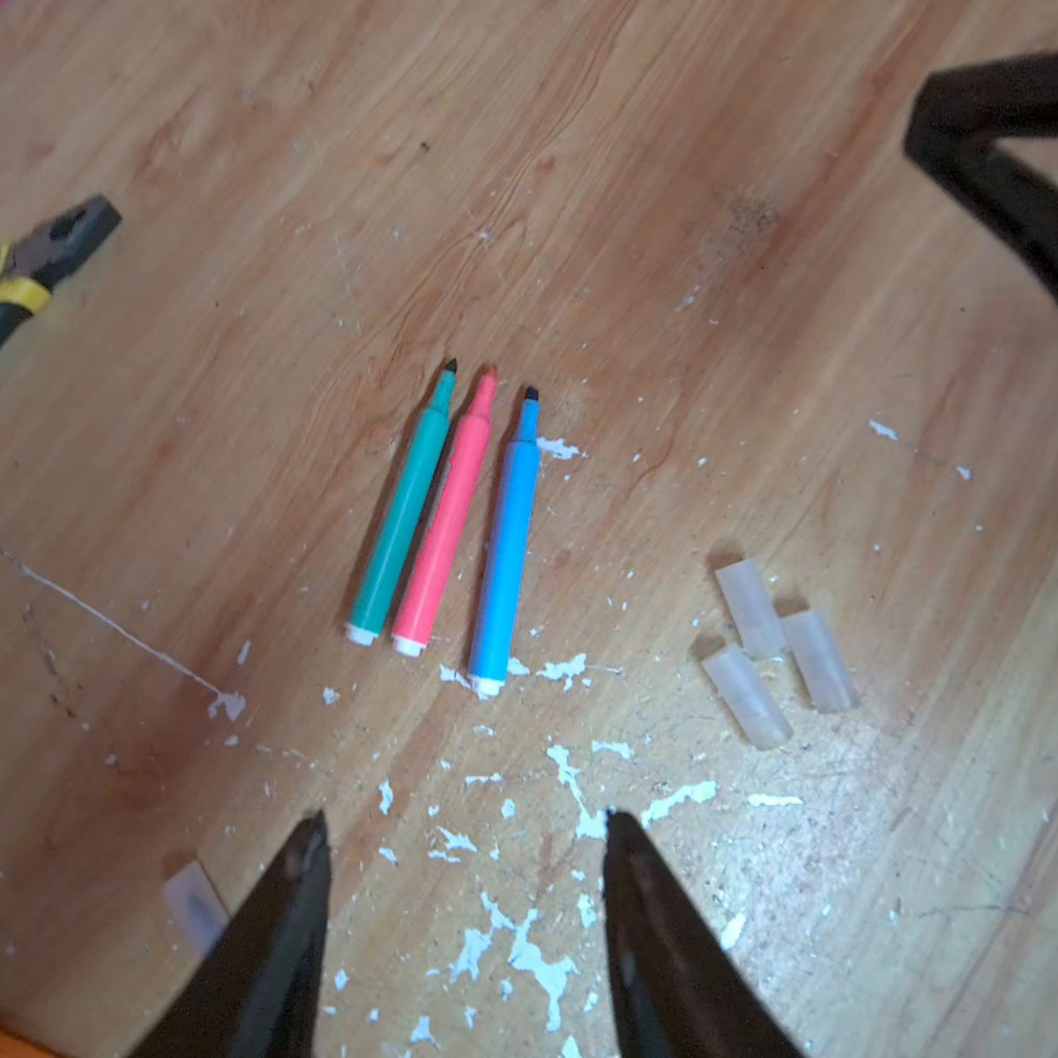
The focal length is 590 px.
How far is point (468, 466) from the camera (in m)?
0.257
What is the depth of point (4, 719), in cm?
26.9
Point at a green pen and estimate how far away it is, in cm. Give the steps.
Pixel: (383, 570)
Endpoints: (359, 644), (456, 361)
Size in pixels = sqrt((456 - 359)^2 + (644 - 361)^2) = 299 px
Real size: about 12.4 cm
Depth = focal length * real size / size in pixels = 590 * 12.4 / 299 = 24.5 cm
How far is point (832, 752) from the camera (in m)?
0.229
